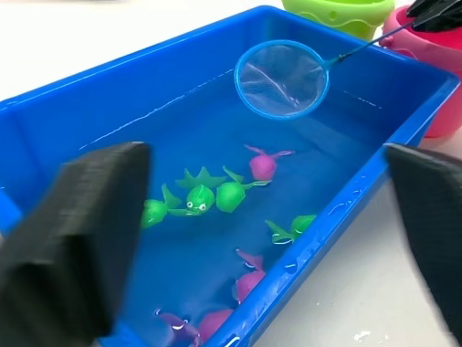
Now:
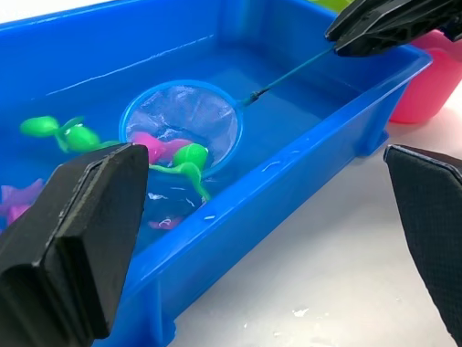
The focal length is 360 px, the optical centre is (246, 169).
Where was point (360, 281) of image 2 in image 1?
[412, 303]
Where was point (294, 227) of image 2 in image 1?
[343, 253]
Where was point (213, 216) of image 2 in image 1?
[293, 265]
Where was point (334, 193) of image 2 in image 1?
[375, 215]
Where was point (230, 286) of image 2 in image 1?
[292, 317]
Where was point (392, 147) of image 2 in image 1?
on the gripper
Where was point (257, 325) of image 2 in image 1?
out of view
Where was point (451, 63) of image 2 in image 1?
out of view
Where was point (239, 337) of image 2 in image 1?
out of view
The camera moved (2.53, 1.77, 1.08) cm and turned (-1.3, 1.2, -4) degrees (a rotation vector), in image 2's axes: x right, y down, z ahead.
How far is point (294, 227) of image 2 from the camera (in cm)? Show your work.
Match in image 1: (343, 253)
Lens distortion: small
Corrected for the turn = (343, 253) rotated by (1.3, -1.2, 4) degrees = (329, 250)
Disparity in x = 329 − 294 = 35 px
Pixels from centre = 329 − 246 = 83 px
Depth = (focal length × move right − pixels from centre × move ahead) ÷ disparity = (360 × 2.53 − 83 × 1.08) ÷ 35 = (910.8 − 89.64) ÷ 35 = 821.16 ÷ 35 = 23.5 cm
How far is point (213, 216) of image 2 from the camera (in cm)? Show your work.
Match in image 1: (293, 265)
Lens distortion: small
Corrected for the turn = (293, 265) rotated by (1.3, -1.2, 4) degrees = (279, 259)
Disparity in x = 279 − 213 = 66 px
Pixels from centre = 279 − 246 = 33 px
Depth = (focal length × move right − pixels from centre × move ahead) ÷ disparity = (360 × 2.53 − 33 × 1.08) ÷ 66 = (910.8 − 35.64) ÷ 66 = 875.16 ÷ 66 = 13.3 cm
